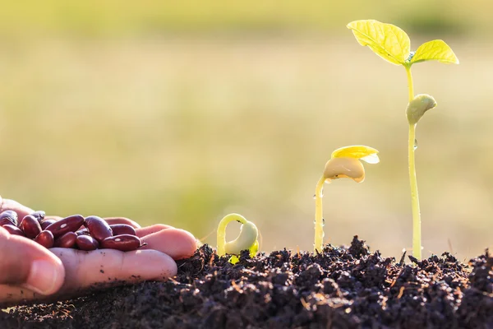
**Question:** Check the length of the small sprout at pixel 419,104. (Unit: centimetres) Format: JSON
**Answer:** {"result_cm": 10.1}

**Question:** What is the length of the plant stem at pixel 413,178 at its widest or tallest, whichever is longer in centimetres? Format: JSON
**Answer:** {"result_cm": 8.6}

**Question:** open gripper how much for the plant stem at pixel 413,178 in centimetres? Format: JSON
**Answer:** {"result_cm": 0.3}

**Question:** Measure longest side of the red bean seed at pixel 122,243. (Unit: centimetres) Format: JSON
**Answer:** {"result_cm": 1.7}

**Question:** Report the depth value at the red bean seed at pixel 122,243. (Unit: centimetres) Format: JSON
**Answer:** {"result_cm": 37.2}

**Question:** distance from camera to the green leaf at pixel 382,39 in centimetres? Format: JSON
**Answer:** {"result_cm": 38.8}

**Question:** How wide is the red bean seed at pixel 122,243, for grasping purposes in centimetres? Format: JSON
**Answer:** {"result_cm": 0.7}

